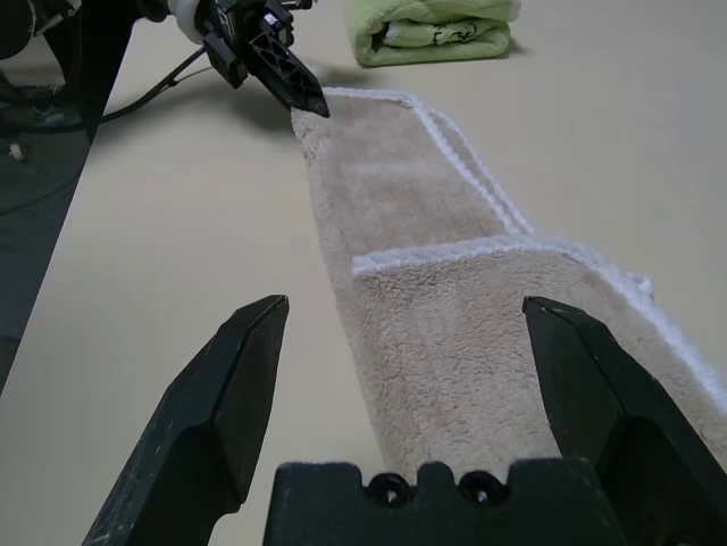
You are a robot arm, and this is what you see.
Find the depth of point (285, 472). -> 0.062 metres.
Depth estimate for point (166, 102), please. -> 0.440 metres.
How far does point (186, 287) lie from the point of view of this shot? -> 0.263 metres.
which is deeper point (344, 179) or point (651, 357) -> Point (344, 179).
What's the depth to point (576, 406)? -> 0.091 metres.
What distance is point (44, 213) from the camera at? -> 1.380 metres.
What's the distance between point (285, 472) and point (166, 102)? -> 0.461 metres.
